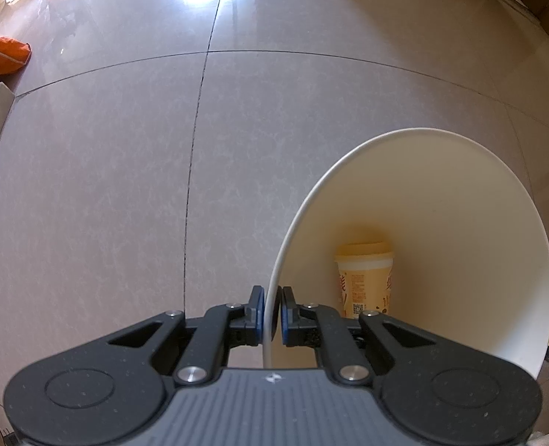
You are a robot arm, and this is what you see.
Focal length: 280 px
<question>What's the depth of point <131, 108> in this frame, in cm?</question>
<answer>I'd estimate 41.5 centimeters.</answer>
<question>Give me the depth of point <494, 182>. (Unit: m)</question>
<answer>I'd say 0.150 meters.</answer>
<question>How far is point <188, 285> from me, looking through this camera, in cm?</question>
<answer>It's about 36.1 centimeters away.</answer>
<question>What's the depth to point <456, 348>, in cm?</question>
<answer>6.3 centimeters from the camera.</answer>
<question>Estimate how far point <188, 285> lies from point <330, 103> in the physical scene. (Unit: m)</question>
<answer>~0.360 meters</answer>
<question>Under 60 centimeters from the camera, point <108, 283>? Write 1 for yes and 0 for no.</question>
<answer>1</answer>
